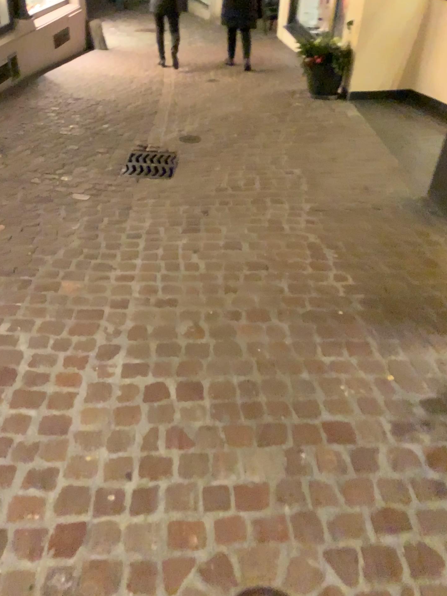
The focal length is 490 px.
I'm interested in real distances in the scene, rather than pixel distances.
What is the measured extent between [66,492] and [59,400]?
0.38 metres

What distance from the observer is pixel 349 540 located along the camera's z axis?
4.24 ft

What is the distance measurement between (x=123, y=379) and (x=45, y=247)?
3.69ft

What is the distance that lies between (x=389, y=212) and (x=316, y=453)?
6.62 ft

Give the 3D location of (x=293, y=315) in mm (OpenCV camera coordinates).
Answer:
(303, 79, 2147)

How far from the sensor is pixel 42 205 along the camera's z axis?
3.03 m

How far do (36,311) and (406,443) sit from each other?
154 centimetres

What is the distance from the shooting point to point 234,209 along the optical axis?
3097 millimetres

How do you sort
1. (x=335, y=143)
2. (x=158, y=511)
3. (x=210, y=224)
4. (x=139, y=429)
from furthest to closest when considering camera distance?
(x=335, y=143) → (x=210, y=224) → (x=139, y=429) → (x=158, y=511)

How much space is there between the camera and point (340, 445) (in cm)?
155

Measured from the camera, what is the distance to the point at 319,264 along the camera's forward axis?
2.53 meters

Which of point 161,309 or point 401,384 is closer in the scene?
point 401,384

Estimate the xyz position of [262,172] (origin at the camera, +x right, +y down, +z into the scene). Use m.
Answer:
(0.29, -0.94, 3.69)

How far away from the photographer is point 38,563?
1.22 m

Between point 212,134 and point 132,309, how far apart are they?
282 cm

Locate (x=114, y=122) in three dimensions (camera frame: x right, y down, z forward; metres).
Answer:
(-1.05, -1.67, 4.70)

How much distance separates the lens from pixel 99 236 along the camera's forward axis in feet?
8.98

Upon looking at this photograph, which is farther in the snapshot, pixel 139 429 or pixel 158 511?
pixel 139 429

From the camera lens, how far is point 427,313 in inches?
85.4

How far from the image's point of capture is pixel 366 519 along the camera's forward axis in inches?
52.9

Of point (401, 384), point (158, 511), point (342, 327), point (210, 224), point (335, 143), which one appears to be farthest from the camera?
point (335, 143)

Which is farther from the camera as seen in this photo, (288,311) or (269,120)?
(269,120)

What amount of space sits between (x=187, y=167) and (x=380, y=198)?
1.45 metres
